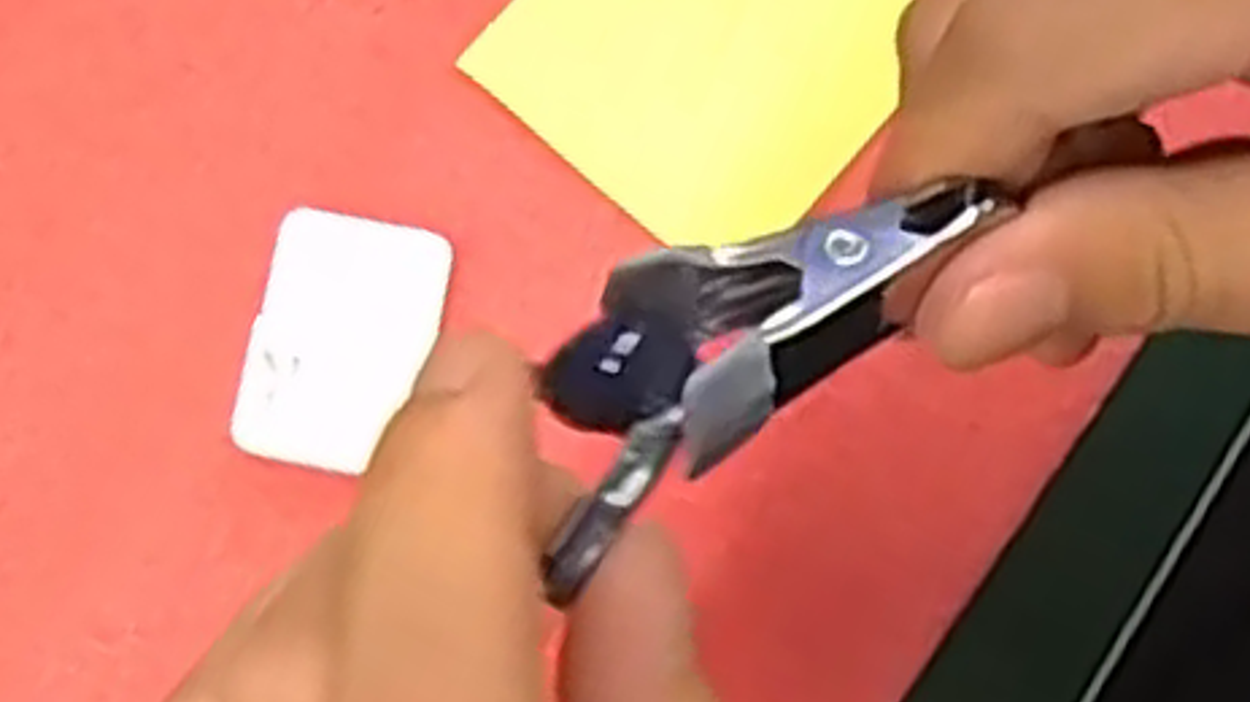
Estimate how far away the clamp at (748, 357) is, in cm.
19.8
